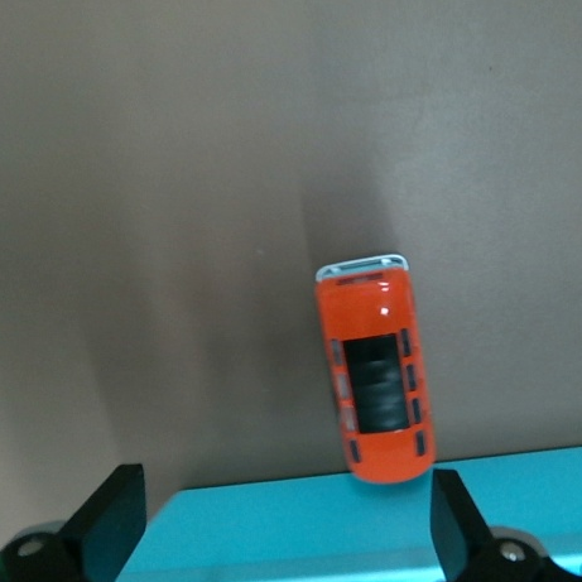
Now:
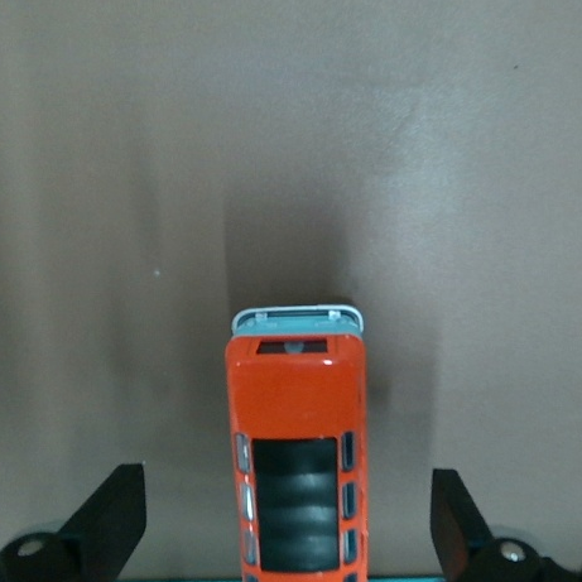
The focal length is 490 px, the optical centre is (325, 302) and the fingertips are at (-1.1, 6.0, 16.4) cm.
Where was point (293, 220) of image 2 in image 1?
[348, 200]
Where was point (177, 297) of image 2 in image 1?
[275, 266]
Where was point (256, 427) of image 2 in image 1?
[342, 333]
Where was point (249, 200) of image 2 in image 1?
[316, 191]
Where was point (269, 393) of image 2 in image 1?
[347, 309]
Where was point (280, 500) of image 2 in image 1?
[365, 380]
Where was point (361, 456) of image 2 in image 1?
[416, 348]
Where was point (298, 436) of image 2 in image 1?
[370, 335]
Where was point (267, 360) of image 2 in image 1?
[342, 288]
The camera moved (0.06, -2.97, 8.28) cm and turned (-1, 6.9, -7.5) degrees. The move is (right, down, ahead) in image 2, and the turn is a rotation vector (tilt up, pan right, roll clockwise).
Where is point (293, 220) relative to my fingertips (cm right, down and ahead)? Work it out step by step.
In image 1: (348, 200)
Lens distortion: small
Without the rotation = (348, 200) rotated by (1, -6.9, 7.5) degrees = (303, 191)
Disparity in y = 191 - 220 = -29 px
Pixels from centre = 191 - 302 = -111 px
Depth = (focal length * move down - pixels from centre * move ahead) / disparity = (490 * (-2.97) - (-111) * 8.28) / (-29) = (-1455.3 - (-919.08)) / (-29) = -536.22 / (-29) = 18.5 cm
Right of the camera = (x - centre x) * depth / focal length = (293 - 325) * 18.5 / 490 = -1.2 cm
Down from the camera = (y - centre y) * depth / focal length = (220 - 302) * 18.5 / 490 = -3.1 cm
Offset = (right, down, depth) - fingertips = (-1.2, -3.1, 18.5) - (-1.1, 6.0, 16.4) = (-0.1, -9.1, 2.1) cm
Would closing now pinch that exact spot? no
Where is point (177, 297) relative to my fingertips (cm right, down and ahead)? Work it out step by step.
In image 1: (275, 266)
Lens distortion: small
Without the rotation = (275, 266) rotated by (1, -6.9, 7.5) degrees = (220, 246)
Disparity in y = 246 - 297 = -51 px
Pixels from centre = 246 - 302 = -56 px
Depth = (focal length * move down - pixels from centre * move ahead) / disparity = (490 * (-2.97) - (-56) * 8.28) / (-51) = (-1455.3 - (-463.68)) / (-51) = -991.62 / (-51) = 19.4 cm
Right of the camera = (x - centre x) * depth / focal length = (177 - 325) * 19.4 / 490 = -5.9 cm
Down from the camera = (y - centre y) * depth / focal length = (297 - 302) * 19.4 / 490 = -0.2 cm
Offset = (right, down, depth) - fingertips = (-5.9, -0.2, 19.4) - (-1.1, 6.0, 16.4) = (-4.8, -6.2, 3.0) cm
Would closing now pinch that exact spot? no
